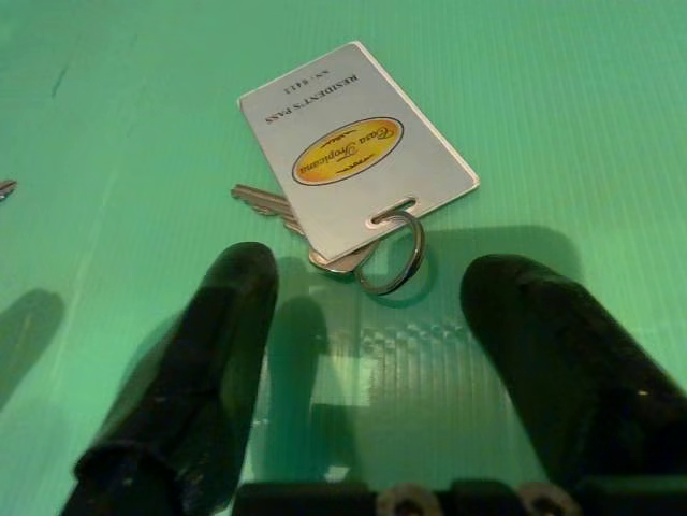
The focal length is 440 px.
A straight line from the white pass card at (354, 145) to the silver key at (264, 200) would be 0.03 metres long.
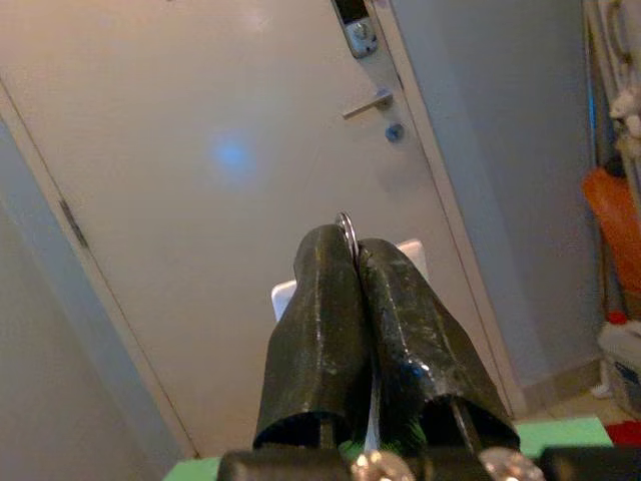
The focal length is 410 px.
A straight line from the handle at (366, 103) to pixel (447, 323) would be 0.95 metres long.
